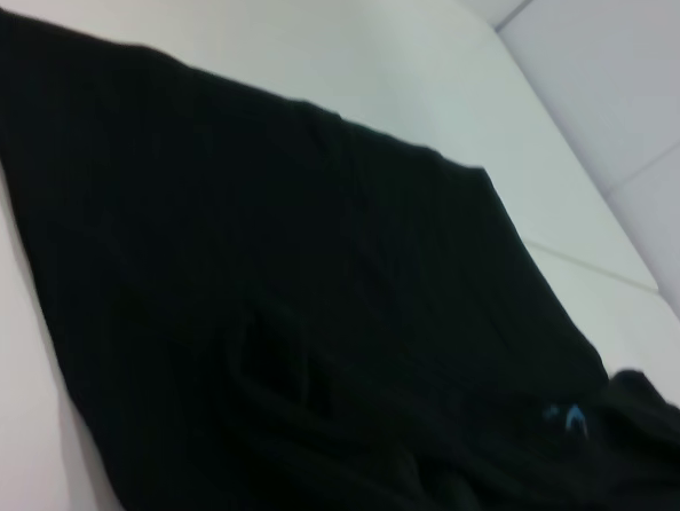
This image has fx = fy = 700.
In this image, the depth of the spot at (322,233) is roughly 42 centimetres.
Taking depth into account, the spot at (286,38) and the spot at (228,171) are 24 centimetres apart.
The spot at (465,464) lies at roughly 37 centimetres from the camera.
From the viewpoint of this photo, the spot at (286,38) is 58 centimetres away.
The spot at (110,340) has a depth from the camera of 27 centimetres.
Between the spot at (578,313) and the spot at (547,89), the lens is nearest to the spot at (578,313).
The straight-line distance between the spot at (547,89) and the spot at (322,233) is 85 centimetres.
